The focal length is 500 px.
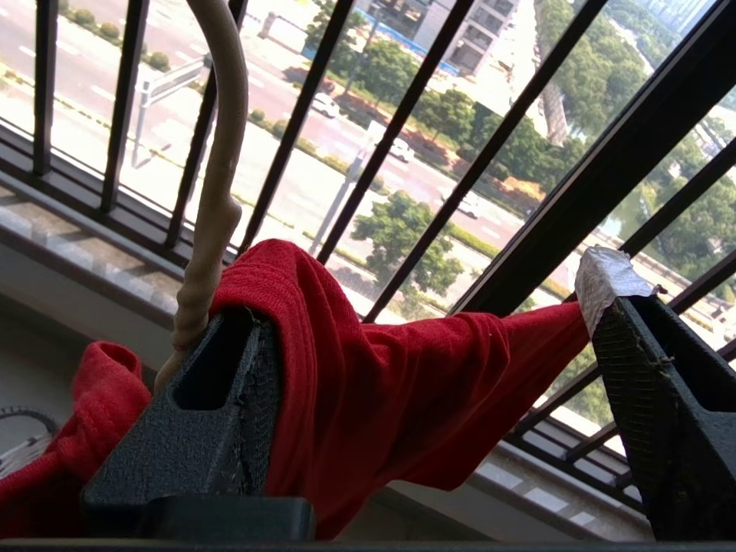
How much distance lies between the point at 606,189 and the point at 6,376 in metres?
1.08

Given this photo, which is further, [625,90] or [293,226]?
[293,226]

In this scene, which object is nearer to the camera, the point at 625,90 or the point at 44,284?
the point at 625,90

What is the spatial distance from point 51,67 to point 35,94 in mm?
53

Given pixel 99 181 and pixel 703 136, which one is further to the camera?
pixel 99 181

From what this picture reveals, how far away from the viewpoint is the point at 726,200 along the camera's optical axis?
676 millimetres

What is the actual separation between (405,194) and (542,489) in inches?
25.40

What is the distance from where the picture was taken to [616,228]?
74.5 cm

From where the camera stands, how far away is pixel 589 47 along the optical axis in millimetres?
629

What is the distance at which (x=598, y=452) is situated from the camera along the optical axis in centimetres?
98.7

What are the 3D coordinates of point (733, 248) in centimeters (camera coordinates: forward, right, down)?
(71.0, 55.2, -4.1)

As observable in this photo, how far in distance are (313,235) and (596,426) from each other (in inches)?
26.59

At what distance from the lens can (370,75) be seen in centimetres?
72.0

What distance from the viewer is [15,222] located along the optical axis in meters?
0.87

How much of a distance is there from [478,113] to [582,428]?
2.199 feet

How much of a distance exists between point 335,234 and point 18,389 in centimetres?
64.9

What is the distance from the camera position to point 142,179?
92.8 centimetres

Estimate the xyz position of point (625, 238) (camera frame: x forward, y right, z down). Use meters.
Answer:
(0.746, 0.401, -0.058)

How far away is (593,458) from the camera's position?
38.09 inches

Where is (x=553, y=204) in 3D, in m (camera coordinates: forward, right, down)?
(0.732, 0.281, -0.108)

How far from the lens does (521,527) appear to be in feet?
3.38
